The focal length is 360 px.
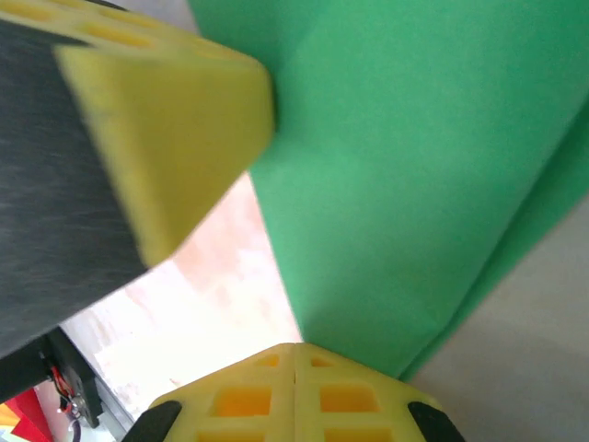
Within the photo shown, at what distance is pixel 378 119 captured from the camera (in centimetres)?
6.4

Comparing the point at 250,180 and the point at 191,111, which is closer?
the point at 191,111

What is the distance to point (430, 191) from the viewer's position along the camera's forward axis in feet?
0.20

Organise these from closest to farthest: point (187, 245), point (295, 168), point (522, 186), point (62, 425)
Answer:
point (522, 186) < point (295, 168) < point (187, 245) < point (62, 425)

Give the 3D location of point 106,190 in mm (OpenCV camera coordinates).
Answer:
(-24, -4, 45)

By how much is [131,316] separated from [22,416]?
22.38 inches

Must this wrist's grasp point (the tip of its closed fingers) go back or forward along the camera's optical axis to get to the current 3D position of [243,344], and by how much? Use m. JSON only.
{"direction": "forward", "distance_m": 0.025}

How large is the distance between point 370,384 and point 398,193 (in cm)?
3.7

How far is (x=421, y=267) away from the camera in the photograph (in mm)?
67

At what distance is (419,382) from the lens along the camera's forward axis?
7.5 centimetres

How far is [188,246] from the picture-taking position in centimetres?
12.3

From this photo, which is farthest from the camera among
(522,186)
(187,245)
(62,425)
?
(62,425)

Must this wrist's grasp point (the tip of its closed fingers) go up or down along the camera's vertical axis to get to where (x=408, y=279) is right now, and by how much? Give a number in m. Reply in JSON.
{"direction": "up", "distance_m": 0.025}

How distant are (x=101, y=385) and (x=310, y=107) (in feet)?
0.97

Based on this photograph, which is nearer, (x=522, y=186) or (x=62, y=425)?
(x=522, y=186)

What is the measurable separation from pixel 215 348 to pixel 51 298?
0.297ft

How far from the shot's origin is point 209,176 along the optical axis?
0.198 ft

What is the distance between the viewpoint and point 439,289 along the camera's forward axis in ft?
0.22

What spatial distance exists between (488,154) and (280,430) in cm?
5.3

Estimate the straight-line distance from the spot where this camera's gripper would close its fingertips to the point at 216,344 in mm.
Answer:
47

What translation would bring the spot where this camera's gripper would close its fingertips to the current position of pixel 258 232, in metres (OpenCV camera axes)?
(-0.010, -0.033, 0.002)

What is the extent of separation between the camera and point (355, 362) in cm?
8.0

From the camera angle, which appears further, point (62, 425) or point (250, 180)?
point (62, 425)

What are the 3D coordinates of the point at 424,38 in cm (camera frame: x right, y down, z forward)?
(2.0, -2.8, 5.5)

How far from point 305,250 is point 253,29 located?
0.162ft

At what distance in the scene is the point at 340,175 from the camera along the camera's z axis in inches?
2.85

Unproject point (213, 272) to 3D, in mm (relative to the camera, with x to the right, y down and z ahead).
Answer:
(-26, 15, 117)
